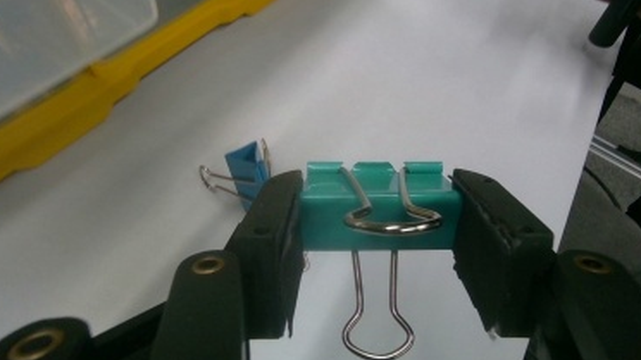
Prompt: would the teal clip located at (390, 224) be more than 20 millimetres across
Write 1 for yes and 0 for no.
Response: 1

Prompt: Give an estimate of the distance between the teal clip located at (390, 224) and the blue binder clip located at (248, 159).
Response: 138 millimetres

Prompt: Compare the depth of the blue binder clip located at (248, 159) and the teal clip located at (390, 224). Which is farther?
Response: the blue binder clip

